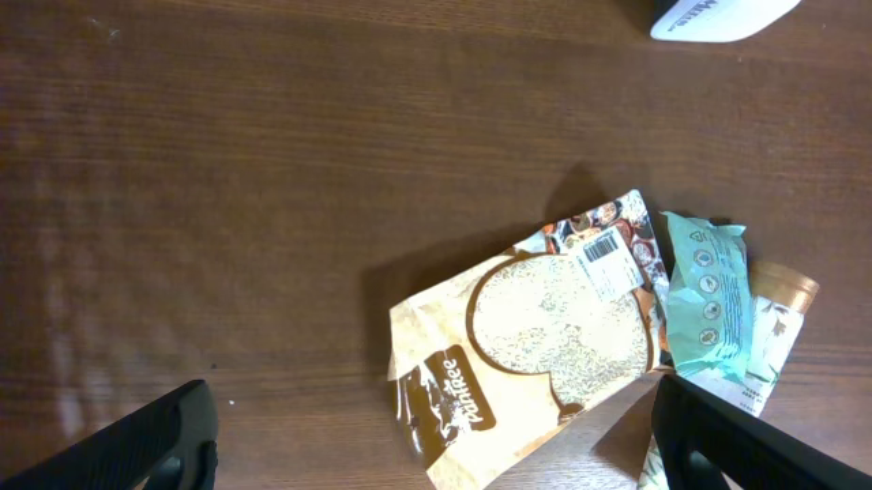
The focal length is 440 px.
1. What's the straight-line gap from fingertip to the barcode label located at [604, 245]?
It measures 10.6 in.
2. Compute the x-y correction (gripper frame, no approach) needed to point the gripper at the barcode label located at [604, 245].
It's 4.9 in right and 2.9 in down.
